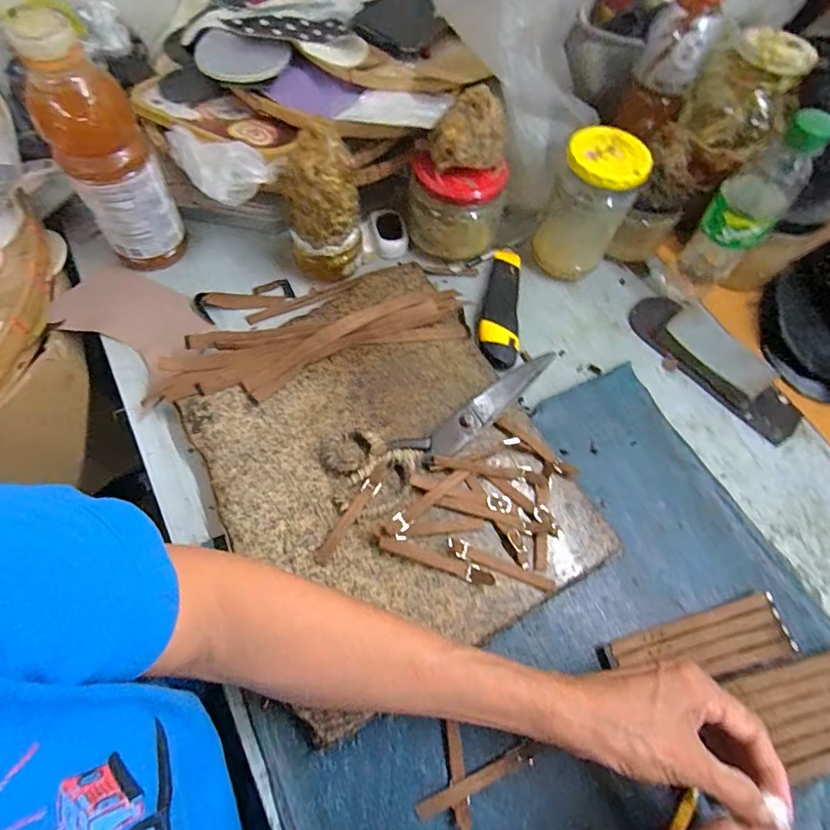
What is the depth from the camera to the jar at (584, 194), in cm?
48.2
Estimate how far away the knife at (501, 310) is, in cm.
49.8
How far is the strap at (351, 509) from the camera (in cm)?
36.0
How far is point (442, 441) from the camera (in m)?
0.39
